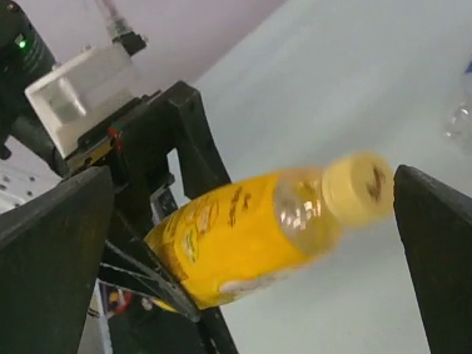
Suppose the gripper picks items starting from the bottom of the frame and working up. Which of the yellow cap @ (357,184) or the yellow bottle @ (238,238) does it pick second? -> The yellow cap.
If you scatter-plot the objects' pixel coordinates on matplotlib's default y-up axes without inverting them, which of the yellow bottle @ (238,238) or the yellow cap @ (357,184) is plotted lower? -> The yellow cap.
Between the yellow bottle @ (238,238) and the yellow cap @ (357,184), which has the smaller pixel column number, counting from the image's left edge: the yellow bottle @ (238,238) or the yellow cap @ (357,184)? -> The yellow bottle.
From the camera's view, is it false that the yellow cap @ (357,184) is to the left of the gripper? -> Yes.
